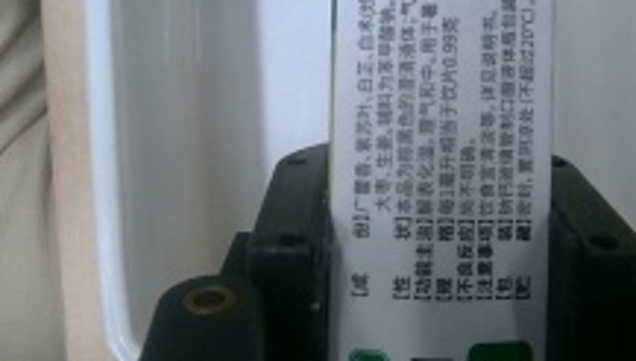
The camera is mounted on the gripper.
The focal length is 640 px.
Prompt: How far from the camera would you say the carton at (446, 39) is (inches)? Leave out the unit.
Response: 3.3

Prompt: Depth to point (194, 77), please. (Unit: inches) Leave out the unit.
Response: 12.3

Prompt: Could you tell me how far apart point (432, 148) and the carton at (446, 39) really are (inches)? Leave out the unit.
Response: 0.6

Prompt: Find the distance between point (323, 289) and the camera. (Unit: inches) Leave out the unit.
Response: 3.3

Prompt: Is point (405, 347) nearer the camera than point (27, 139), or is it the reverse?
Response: point (405, 347)

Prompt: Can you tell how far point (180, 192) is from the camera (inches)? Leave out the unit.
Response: 12.1

